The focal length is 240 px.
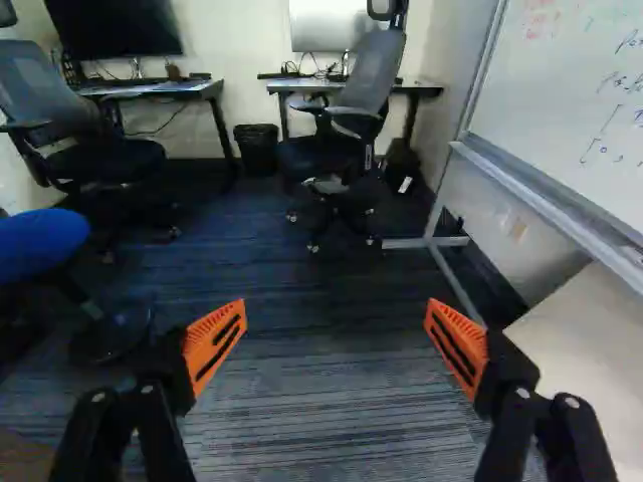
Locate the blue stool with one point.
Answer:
(40,242)

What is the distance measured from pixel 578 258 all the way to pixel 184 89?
221.4cm

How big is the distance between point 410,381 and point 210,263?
118.8cm

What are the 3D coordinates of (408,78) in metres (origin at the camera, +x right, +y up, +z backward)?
(0.661, 1.458, -2.022)

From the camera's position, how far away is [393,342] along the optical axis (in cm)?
104.0

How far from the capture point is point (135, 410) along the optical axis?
96 millimetres

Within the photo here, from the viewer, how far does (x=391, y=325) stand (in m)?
1.101

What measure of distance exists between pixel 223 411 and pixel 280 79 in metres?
2.127

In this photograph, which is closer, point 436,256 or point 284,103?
point 436,256

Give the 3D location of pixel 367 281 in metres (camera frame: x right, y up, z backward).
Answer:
(0.198, -0.171, -1.300)

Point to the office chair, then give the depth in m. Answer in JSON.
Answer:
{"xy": [347, 111], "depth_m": 0.931}

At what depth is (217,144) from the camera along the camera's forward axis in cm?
229.9

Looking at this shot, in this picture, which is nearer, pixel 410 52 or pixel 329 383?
pixel 329 383

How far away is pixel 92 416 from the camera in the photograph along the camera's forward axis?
0.091 metres

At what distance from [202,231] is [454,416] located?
5.516 ft

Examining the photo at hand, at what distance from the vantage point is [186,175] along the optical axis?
224.8 cm

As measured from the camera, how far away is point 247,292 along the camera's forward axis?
123.7 cm

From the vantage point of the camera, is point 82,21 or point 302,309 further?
point 82,21

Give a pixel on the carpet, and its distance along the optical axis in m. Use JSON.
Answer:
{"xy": [332, 403], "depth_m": 0.869}

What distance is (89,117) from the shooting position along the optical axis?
1269 millimetres
